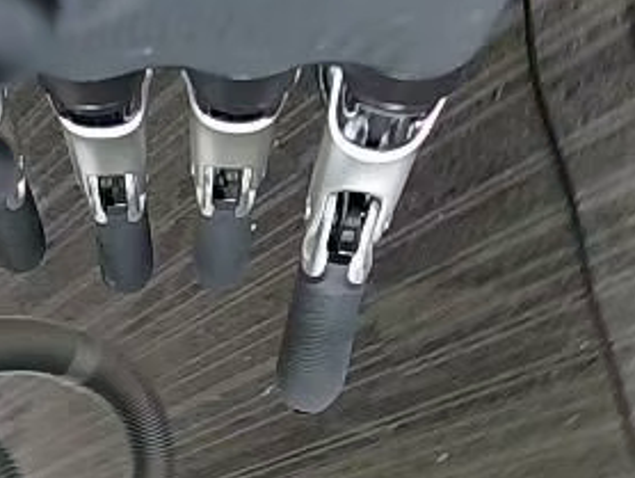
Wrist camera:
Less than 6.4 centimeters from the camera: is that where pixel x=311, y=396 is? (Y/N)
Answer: N
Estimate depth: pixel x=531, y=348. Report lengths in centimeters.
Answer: 64.7 centimeters
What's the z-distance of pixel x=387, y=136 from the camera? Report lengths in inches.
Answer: 5.1 inches
